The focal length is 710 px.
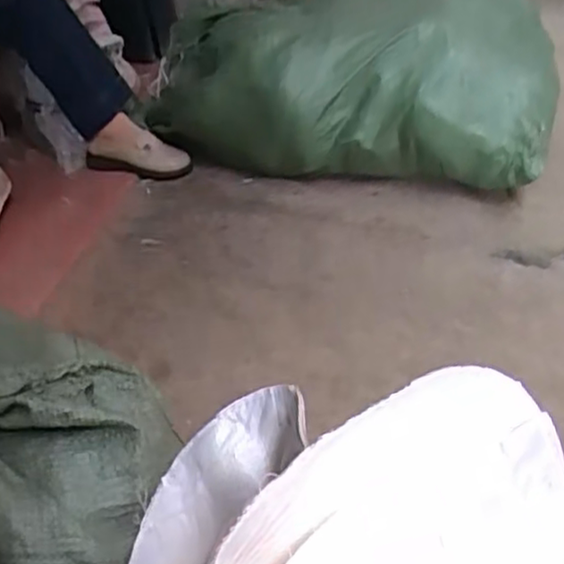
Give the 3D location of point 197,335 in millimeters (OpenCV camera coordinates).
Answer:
(-142, 91, 1200)

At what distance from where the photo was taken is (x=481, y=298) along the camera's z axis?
1149mm

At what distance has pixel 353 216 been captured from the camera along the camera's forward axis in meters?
1.44

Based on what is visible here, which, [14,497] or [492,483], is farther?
[14,497]

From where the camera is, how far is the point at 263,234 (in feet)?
4.69

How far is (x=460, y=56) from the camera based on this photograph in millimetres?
1391

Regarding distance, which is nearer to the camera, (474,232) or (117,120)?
(474,232)

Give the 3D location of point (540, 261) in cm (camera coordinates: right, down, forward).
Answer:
(45.1, -3.5, 123.9)

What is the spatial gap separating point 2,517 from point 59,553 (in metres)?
0.05

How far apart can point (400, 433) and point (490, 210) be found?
1.18 m

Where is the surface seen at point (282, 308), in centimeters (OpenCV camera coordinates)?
(0.2, 4.4, 115.7)

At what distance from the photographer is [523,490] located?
0.35 meters

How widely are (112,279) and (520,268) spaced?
74.4 centimetres

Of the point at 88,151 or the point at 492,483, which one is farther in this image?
the point at 88,151

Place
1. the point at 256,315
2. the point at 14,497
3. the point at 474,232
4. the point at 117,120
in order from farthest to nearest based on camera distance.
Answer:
1. the point at 117,120
2. the point at 474,232
3. the point at 256,315
4. the point at 14,497

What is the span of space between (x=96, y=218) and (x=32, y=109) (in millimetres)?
359

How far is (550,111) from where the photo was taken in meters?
1.41

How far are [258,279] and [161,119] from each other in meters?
0.49

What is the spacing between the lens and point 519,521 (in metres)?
0.35

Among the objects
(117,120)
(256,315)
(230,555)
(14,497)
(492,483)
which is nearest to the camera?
(230,555)

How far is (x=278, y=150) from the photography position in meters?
1.49

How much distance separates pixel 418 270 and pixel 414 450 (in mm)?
846

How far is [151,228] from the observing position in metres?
1.41
